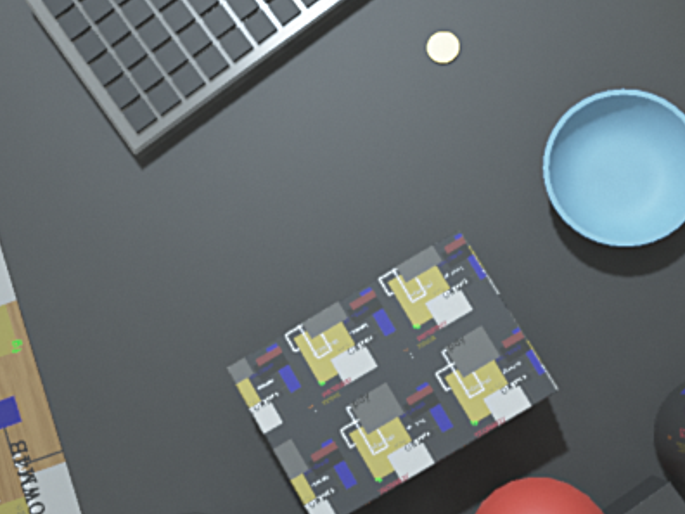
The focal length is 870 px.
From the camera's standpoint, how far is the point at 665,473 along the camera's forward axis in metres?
0.515

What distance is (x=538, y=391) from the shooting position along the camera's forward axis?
1.567 feet

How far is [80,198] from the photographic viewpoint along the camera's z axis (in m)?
0.571

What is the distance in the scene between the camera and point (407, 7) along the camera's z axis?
0.571 meters

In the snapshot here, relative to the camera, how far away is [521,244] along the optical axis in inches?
21.35

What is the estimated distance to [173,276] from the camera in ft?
1.833

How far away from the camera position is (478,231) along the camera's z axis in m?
0.546

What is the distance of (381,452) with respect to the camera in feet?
1.576
